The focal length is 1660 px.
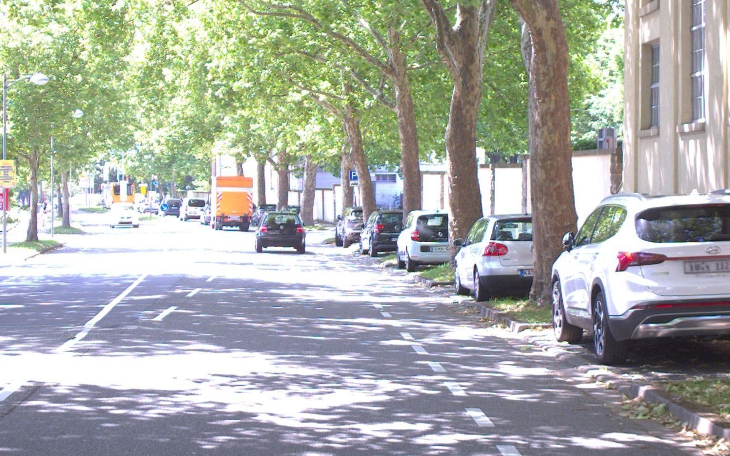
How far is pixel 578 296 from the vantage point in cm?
1880

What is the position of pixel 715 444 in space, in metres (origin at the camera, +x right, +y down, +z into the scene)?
(2.33, 1.43, 11.07)

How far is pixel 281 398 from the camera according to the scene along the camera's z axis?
1309 cm

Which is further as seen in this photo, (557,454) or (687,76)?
(687,76)

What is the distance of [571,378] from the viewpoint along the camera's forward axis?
15.2 m

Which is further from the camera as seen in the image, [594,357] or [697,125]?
[697,125]

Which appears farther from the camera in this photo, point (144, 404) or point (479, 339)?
point (479, 339)

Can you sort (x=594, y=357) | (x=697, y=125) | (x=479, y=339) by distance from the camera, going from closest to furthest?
(x=594, y=357)
(x=479, y=339)
(x=697, y=125)

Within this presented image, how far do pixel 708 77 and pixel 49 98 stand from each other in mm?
33504

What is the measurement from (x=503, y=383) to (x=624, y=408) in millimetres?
1832

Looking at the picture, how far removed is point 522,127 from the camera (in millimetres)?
50729

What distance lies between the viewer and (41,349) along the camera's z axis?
17.2 m

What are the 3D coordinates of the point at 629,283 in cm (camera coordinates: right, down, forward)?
(254, 53, 1595)

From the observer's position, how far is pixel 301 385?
14.3m

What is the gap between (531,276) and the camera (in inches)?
1052

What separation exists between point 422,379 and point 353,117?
47890mm

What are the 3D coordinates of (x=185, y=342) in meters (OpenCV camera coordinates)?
(-1.97, 1.24, 18.11)

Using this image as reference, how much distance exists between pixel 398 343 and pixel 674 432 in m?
7.22

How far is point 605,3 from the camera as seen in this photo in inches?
1767

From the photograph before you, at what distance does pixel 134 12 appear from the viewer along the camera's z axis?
46.7m

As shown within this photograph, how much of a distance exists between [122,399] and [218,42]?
145 ft

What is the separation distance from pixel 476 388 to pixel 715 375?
98.9 inches

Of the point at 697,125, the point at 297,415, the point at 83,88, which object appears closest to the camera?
the point at 297,415
